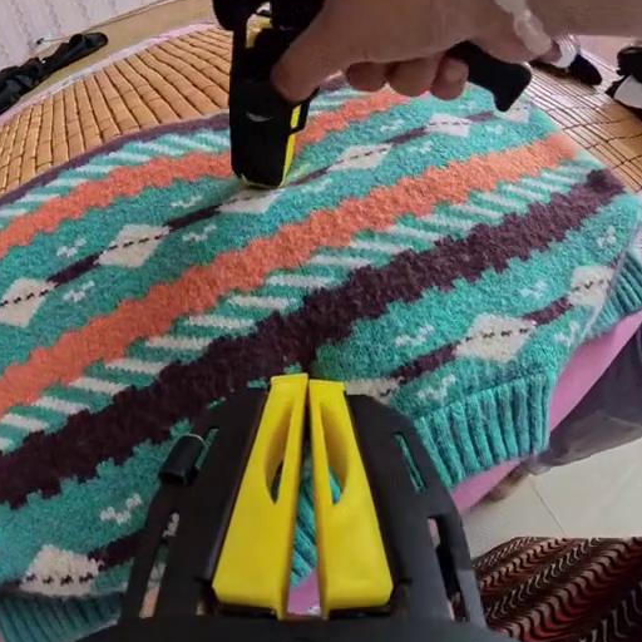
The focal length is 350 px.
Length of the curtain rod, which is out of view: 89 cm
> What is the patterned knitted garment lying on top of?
A brown woven mat
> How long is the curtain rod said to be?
The curtain rod is said to be 89 cm long.
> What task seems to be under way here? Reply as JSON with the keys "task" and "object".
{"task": "folding or arranging a garment", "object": "knitted sweater"}
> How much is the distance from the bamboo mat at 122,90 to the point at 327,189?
48.4 centimeters
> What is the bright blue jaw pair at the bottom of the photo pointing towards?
The jaws are yellow, not blue; they point towards the knitwear
